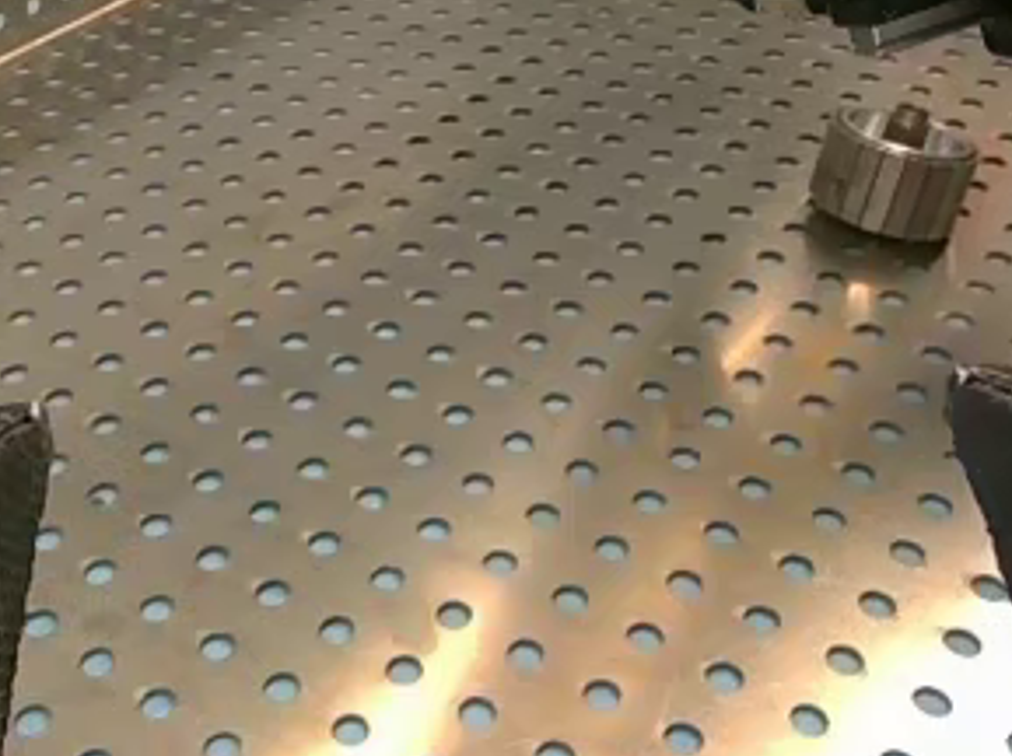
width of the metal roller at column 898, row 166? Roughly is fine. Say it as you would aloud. Three centimetres.
